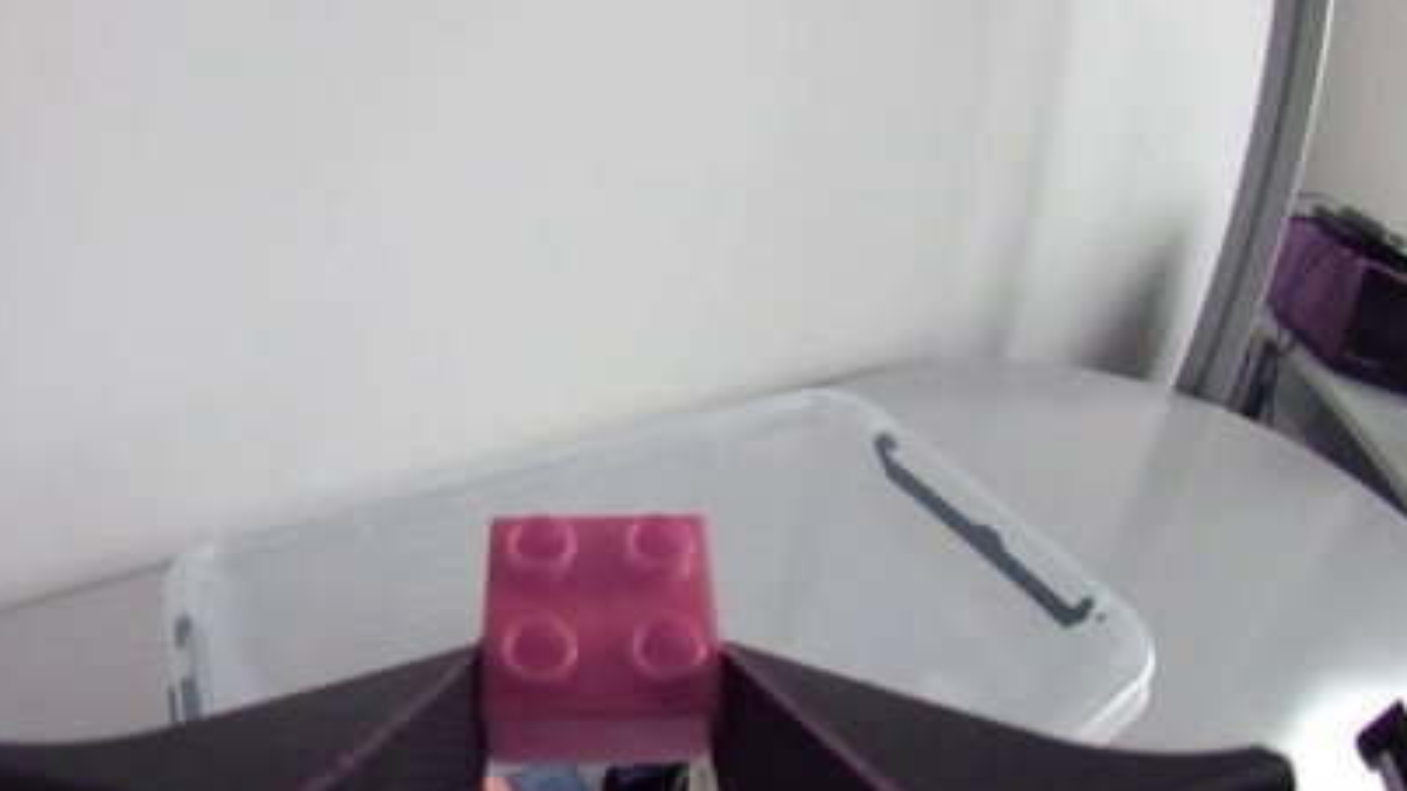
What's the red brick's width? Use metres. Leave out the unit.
0.031
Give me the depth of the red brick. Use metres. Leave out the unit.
0.103
